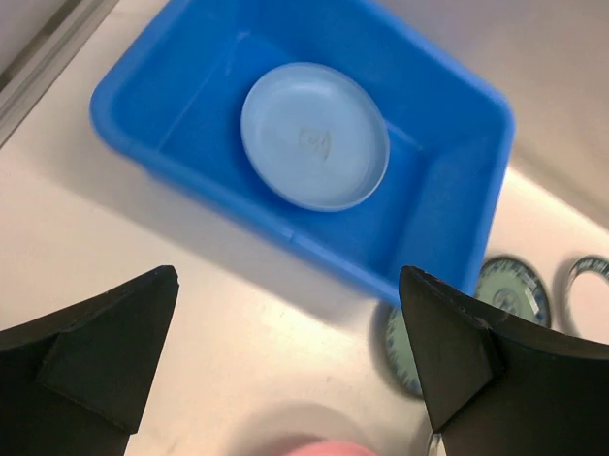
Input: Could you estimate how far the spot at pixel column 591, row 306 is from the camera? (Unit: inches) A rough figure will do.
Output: 24 in
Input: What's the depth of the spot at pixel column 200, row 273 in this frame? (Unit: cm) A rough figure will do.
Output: 41 cm
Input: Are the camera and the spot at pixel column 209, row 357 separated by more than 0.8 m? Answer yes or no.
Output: no
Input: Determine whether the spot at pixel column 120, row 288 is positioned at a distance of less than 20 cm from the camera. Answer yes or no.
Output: yes
